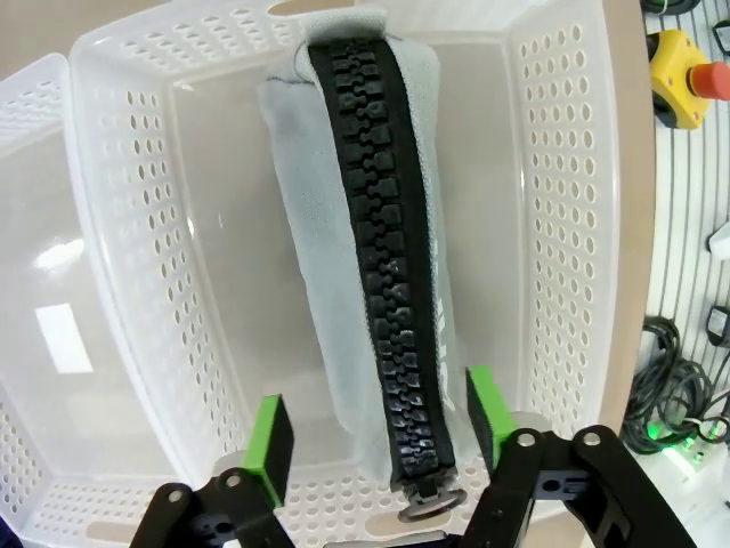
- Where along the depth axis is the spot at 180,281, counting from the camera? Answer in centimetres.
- 19.9 cm.
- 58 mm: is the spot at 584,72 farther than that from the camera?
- Yep.
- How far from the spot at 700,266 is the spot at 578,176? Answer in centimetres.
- 39.8 cm.
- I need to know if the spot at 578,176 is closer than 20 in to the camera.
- Yep.
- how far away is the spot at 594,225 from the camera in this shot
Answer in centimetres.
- 16.5 cm.
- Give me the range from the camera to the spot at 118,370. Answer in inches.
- 9.2 in.
